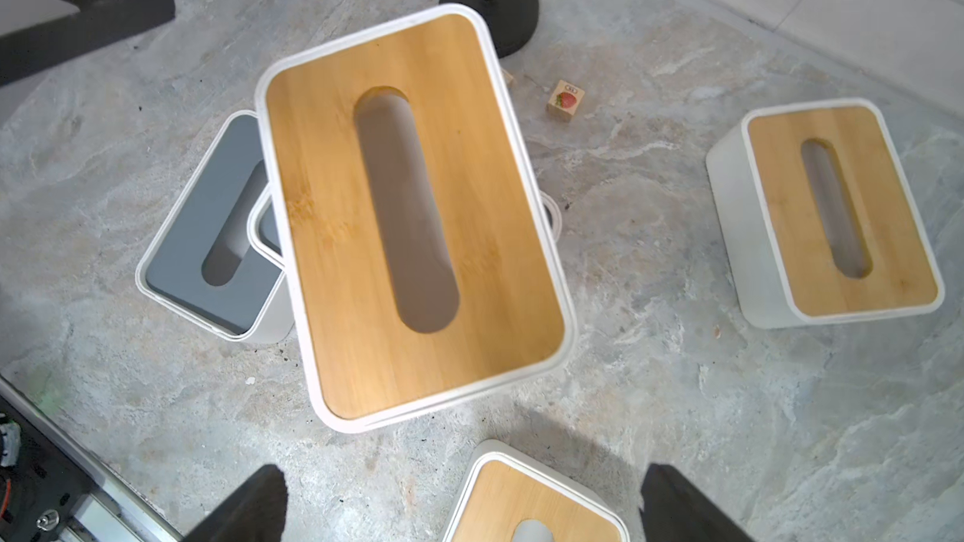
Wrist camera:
Horizontally in the image, the small wooden cube at (566, 97) is, relative to the bamboo-lidded tissue box at (830, 252), to the left.
The way the small wooden cube at (566, 97) must go, vertically in the frame, to land at the bamboo-lidded tissue box at (830, 252) is down.
